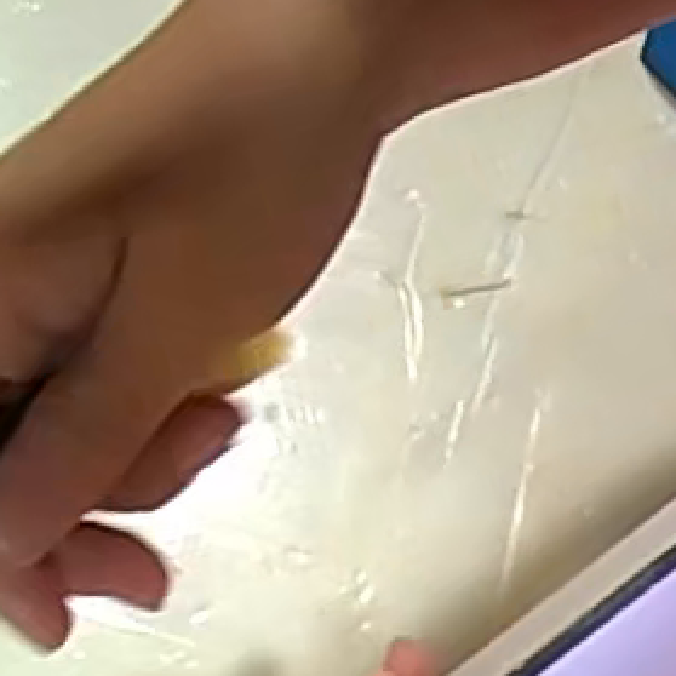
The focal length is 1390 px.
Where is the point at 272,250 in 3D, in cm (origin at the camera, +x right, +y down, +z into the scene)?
(-1.1, -1.5, 23.6)

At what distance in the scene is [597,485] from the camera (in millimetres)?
352

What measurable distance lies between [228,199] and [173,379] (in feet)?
0.107

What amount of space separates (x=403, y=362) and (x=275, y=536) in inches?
2.67

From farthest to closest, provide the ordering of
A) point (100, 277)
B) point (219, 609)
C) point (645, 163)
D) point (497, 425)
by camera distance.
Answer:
1. point (645, 163)
2. point (497, 425)
3. point (219, 609)
4. point (100, 277)

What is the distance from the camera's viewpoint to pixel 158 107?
0.744ft

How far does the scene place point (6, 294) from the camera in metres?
0.221

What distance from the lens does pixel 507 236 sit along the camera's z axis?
0.416 m

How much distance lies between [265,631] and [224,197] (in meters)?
0.126

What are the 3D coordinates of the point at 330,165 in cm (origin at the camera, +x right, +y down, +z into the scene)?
(-0.1, -2.9, 23.6)

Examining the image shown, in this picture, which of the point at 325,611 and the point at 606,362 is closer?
the point at 325,611

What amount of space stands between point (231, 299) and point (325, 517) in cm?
11.6

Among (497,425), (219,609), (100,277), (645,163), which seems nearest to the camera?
(100,277)

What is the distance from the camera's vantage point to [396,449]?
0.358 m

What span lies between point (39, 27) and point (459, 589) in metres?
0.237

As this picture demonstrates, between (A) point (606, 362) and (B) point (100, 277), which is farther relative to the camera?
(A) point (606, 362)

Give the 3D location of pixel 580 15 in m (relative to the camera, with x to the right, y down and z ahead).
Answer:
(0.048, -0.064, 0.281)

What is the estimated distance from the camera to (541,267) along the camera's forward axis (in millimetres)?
409

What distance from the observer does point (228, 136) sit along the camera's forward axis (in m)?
0.224

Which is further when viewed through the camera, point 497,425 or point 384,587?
point 497,425

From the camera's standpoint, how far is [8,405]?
23.7 cm

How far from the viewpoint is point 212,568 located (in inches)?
12.74

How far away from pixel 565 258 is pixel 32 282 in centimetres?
22.4
